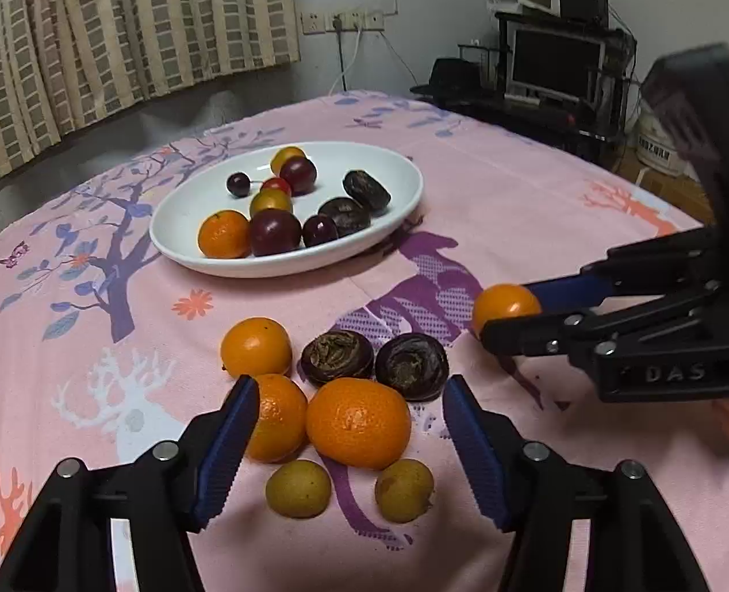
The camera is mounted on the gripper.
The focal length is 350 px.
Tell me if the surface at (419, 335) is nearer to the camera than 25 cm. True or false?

true

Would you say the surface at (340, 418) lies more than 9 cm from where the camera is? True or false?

true

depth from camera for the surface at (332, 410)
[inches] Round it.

about 5 in

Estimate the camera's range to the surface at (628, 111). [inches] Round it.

about 38 in

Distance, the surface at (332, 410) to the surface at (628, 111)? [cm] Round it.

about 154 cm

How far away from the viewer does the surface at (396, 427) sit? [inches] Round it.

about 5 in

